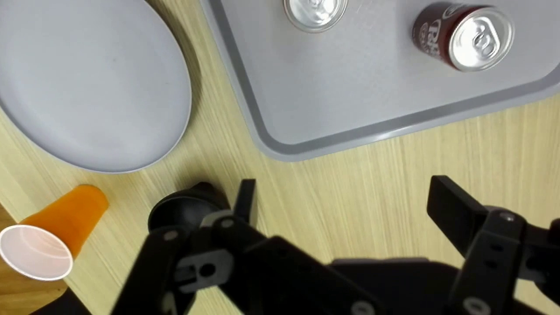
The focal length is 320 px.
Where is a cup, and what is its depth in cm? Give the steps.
Location: (41, 243)
Endpoints: (43, 209), (73, 261)
Span in pixels = √((73 - 43)² + (261 - 209)²) = 60 px
Physical span ≈ 8.1 cm
Distance = focal length · physical span / span in pixels = 320 · 8.1 / 60 = 43.2 cm
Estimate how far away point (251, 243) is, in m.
0.102
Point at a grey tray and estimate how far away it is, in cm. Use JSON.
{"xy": [341, 89], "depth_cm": 40.9}
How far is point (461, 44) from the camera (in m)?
0.277
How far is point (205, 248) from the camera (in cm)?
11.3
